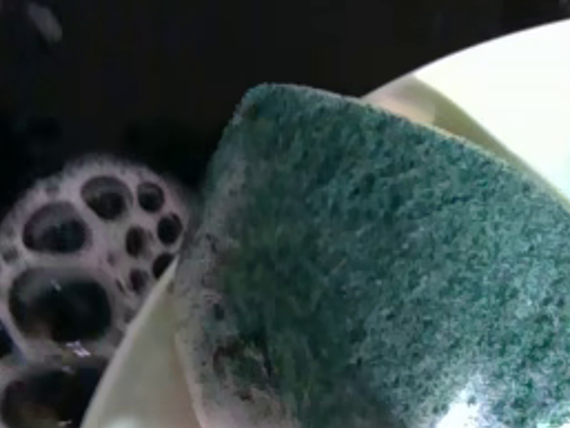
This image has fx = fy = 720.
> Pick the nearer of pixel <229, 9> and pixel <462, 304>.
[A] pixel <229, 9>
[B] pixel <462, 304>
B
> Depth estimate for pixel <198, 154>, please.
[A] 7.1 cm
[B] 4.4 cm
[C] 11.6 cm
C
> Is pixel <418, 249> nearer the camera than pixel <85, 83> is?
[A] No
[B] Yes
B
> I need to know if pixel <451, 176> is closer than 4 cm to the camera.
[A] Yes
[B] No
B
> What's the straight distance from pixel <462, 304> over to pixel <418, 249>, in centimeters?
0.9 cm
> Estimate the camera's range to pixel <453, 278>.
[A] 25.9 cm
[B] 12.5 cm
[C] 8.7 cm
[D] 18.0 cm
C
